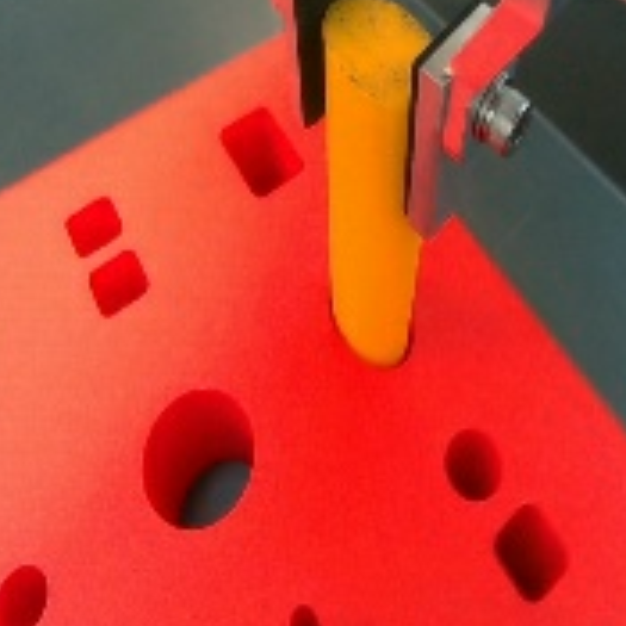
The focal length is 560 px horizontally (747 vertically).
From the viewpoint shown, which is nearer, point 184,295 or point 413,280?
point 413,280

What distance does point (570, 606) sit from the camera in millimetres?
161

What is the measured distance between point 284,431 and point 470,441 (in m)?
0.062

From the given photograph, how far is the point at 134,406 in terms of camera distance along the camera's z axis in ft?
0.626

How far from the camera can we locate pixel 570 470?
0.176 m

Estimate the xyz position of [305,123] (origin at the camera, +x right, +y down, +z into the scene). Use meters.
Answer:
(-0.002, -0.039, 0.150)

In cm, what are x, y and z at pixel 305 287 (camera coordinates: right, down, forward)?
(-0.2, -0.7, 20.7)

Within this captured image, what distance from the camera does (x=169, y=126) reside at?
0.794 feet

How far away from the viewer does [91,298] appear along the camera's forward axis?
0.684 ft

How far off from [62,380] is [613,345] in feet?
0.749

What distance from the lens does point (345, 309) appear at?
183 mm

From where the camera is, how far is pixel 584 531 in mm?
169

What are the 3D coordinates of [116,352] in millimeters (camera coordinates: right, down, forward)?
(-68, 10, 199)

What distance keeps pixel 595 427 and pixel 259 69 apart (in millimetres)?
180

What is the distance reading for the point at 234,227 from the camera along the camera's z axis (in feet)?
0.720

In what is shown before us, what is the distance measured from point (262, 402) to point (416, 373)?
0.053 metres

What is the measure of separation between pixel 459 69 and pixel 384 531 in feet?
0.357

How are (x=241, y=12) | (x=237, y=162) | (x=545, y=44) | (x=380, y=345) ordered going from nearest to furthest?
1. (x=380, y=345)
2. (x=237, y=162)
3. (x=545, y=44)
4. (x=241, y=12)

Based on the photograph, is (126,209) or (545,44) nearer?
(126,209)

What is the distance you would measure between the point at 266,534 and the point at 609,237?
0.676 feet

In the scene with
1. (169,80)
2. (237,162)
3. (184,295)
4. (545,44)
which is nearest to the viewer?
(184,295)

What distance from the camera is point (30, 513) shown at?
17.8cm

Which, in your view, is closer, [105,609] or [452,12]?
[105,609]
